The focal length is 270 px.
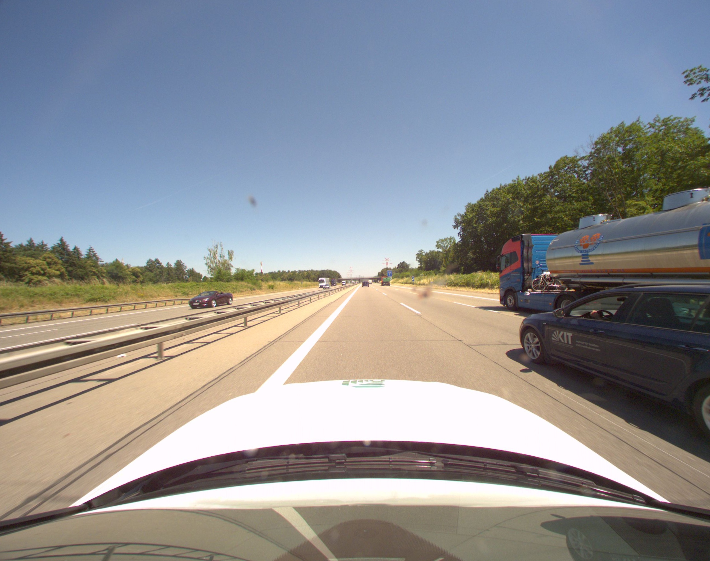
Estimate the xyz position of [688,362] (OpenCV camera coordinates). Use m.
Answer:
(3.11, 0.78, 2.51)

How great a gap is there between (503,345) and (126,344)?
745cm

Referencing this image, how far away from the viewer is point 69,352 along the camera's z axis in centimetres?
354

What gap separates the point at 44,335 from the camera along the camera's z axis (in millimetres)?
10472

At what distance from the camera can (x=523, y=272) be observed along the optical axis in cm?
1225

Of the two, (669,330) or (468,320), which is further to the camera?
(468,320)

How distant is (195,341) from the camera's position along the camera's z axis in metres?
7.30

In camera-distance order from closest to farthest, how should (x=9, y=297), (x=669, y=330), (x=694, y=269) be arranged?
(x=669, y=330) → (x=694, y=269) → (x=9, y=297)

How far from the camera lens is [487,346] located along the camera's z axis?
6.08 meters

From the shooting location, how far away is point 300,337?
7.40 m

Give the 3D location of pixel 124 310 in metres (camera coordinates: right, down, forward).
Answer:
(-21.93, 2.93, 24.78)

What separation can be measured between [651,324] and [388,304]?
14.7 m

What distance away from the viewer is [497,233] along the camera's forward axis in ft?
156

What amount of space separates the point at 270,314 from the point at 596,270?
43.2ft

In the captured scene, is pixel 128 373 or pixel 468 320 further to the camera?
pixel 468 320

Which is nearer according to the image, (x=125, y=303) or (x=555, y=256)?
(x=555, y=256)

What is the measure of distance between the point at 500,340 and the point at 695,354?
13.8ft

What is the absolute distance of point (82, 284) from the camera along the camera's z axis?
85.7 ft

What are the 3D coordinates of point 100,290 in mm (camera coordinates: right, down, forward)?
(-26313, 1145, 26912)

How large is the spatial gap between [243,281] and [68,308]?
39.8 meters

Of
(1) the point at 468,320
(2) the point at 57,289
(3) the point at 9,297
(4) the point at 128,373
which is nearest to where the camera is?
(4) the point at 128,373

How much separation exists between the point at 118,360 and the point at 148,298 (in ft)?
105

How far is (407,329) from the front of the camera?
328 inches
